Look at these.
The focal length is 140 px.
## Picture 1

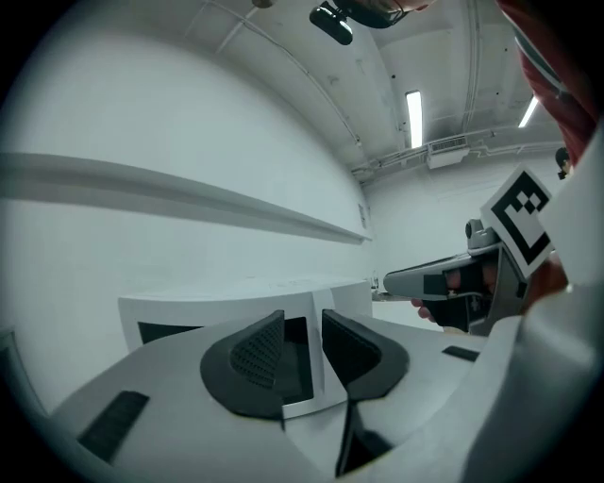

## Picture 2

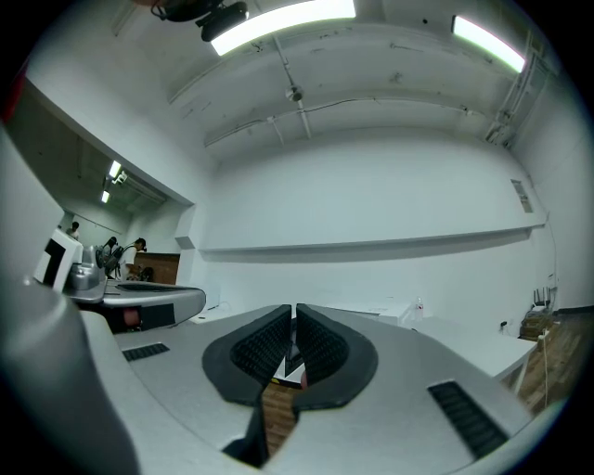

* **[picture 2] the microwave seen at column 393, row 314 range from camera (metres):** 0.44
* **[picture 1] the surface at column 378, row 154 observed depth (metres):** 2.73
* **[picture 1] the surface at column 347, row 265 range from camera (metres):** 2.20
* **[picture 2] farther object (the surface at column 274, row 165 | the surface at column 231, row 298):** surface at column 274, row 165
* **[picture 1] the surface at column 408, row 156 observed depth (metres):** 2.45
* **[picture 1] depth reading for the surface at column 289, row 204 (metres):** 1.11
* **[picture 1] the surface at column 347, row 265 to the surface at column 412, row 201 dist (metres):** 2.42
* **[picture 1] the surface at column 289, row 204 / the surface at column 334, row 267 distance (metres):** 1.08
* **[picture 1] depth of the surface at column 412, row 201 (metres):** 2.85
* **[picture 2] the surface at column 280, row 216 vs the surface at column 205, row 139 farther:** surface at column 205, row 139
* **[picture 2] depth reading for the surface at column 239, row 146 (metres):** 1.96
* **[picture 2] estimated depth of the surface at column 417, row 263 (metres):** 1.05
